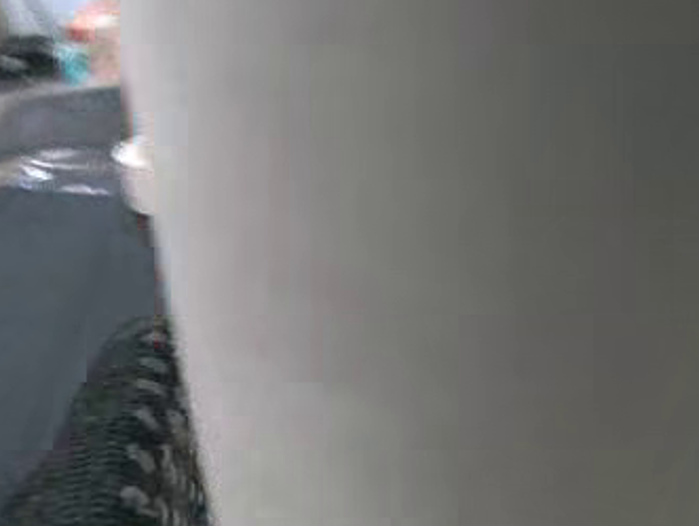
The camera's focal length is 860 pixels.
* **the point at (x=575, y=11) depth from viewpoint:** 3.9 centimetres
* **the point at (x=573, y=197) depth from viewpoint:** 4.2 centimetres
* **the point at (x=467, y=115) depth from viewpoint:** 4.1 centimetres
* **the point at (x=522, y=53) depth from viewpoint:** 4.0 centimetres
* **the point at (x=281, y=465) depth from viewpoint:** 5.5 centimetres
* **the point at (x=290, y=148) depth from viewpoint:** 4.4 centimetres
